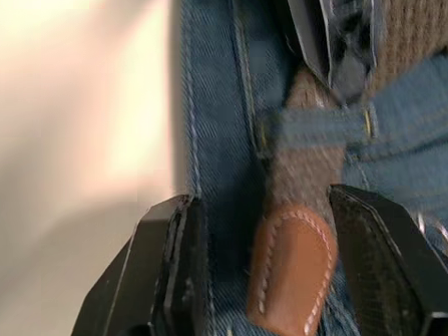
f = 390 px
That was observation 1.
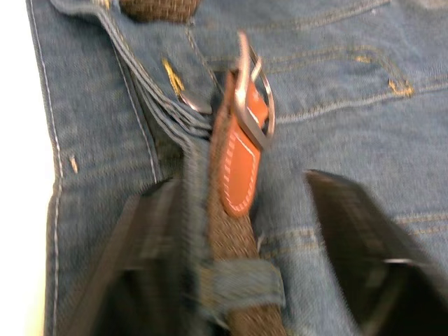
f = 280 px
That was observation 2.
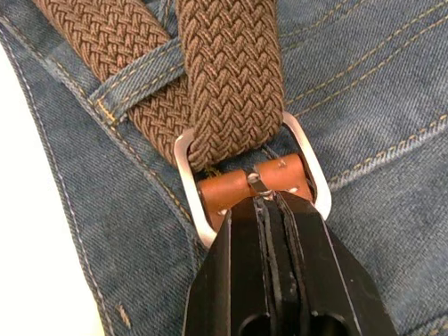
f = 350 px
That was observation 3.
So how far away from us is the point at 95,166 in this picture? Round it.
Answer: ~5 inches
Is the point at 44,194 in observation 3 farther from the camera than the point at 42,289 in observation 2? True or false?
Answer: True
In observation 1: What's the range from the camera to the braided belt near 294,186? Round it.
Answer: ~4 inches
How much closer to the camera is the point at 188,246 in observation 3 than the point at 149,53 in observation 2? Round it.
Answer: 1 inch
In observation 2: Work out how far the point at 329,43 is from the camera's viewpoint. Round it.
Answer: ~7 inches
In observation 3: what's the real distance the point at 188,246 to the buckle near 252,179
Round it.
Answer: ~1 inch
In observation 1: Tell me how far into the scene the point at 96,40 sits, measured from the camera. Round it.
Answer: ~5 inches
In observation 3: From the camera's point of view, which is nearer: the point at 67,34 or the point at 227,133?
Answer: The point at 227,133
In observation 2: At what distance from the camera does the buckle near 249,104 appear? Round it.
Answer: ~4 inches
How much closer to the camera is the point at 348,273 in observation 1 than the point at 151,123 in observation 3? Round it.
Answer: 1 inch
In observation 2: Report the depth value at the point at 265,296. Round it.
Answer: ~4 inches
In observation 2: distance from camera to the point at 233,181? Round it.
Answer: ~4 inches
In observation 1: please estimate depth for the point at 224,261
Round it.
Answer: ~4 inches
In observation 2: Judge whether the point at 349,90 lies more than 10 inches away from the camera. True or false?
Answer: False
